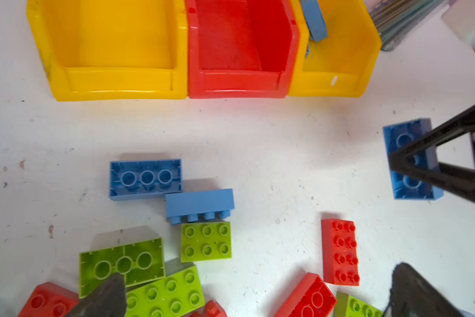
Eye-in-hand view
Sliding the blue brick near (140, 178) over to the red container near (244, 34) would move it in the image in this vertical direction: up.
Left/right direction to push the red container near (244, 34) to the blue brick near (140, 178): left.
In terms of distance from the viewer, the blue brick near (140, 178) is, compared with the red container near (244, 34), closer.
